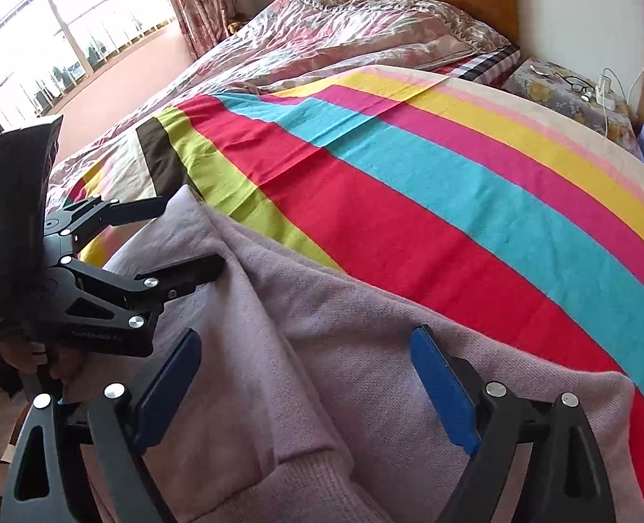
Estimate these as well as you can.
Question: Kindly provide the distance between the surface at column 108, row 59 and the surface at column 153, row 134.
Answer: Around 1954 mm.

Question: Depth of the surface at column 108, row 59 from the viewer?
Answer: Around 1217 mm.

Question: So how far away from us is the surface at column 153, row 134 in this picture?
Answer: Around 356 mm.

